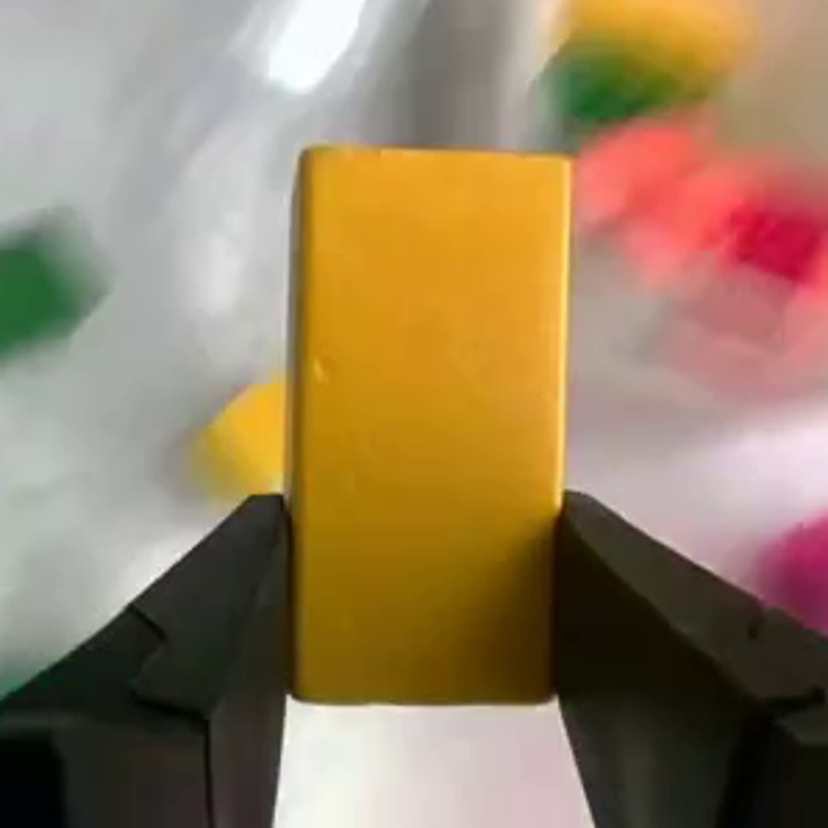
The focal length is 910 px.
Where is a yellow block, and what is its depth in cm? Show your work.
Position in the image: (432, 423)
Edge pixels: (417, 704), (434, 148)
Apparent size = √((434 − 417)² + (704 − 148)²) = 556 px
True size ≈ 6.1 cm
Distance from the camera = focal length × true size ÷ apparent size = 910 × 6.1 ÷ 556 = 10.0 cm
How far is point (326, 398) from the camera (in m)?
0.099
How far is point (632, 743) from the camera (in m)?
0.077
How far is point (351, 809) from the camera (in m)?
0.224
